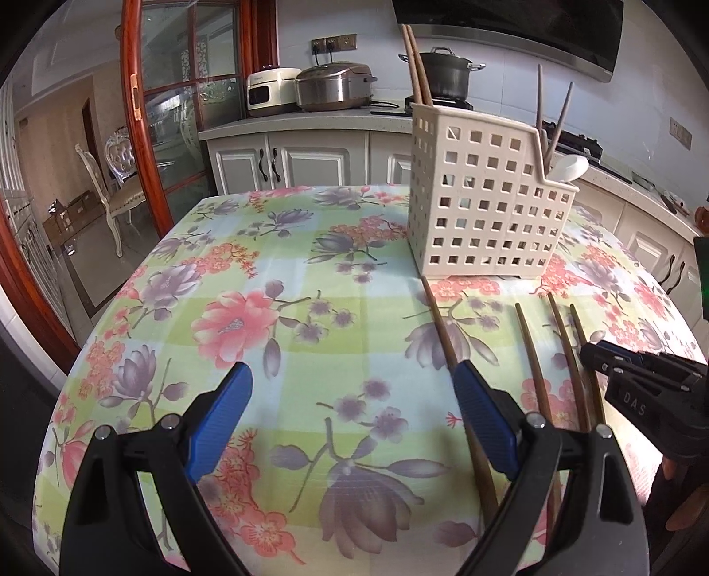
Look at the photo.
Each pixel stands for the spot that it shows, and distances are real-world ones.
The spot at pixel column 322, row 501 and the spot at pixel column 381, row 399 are 0.073 m apart.
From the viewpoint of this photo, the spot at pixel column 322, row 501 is 0.112 m away.
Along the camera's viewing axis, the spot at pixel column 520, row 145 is 0.154 m out.
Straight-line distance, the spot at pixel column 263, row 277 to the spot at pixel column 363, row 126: 0.591 m.
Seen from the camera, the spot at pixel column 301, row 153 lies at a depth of 0.804 m.
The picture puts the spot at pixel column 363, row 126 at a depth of 0.643 m.
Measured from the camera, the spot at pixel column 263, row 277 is 0.254 m away.
